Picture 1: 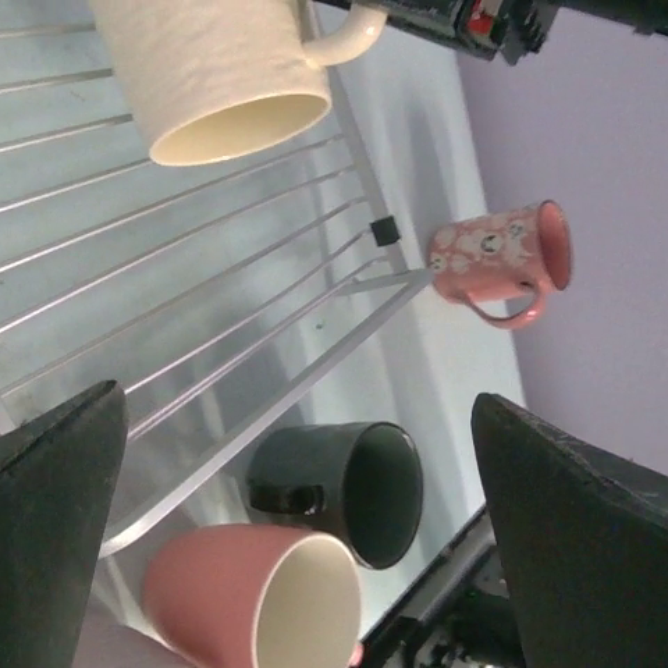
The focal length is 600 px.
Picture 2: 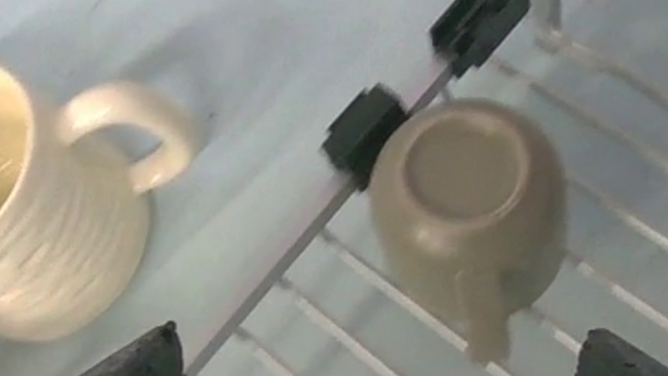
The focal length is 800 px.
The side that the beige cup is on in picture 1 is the left.
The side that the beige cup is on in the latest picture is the right.
